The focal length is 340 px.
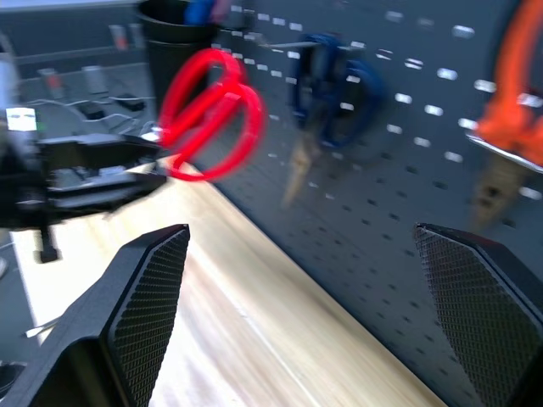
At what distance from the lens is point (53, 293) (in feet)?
1.309

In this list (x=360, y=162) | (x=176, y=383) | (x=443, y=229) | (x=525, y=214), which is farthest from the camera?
(x=176, y=383)

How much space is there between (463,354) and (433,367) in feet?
0.908

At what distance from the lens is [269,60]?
324 mm

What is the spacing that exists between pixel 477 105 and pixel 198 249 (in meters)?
0.367

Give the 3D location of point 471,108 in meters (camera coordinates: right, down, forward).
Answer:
(0.119, -0.056, 0.194)

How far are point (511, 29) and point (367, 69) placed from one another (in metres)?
0.090

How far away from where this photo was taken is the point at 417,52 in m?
0.206

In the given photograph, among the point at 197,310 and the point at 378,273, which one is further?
the point at 197,310

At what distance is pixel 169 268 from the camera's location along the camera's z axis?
0.086 metres

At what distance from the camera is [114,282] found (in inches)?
2.66

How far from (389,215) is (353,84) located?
0.110 meters

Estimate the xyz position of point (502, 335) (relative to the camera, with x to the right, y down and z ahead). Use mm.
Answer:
(47, 26, 66)

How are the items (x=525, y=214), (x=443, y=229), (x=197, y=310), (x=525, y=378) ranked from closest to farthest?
(x=525, y=378), (x=443, y=229), (x=525, y=214), (x=197, y=310)

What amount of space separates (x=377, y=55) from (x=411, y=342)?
259mm

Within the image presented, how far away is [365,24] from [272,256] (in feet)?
0.993

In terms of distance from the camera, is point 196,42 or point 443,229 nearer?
point 443,229

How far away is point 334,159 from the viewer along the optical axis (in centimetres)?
30.1

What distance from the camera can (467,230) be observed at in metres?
0.225

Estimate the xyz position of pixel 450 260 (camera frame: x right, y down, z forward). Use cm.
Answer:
(4.7, 1.5, 8.5)

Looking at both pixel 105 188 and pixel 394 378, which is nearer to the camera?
pixel 105 188

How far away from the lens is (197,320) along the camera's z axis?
0.377 metres

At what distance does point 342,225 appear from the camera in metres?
0.331
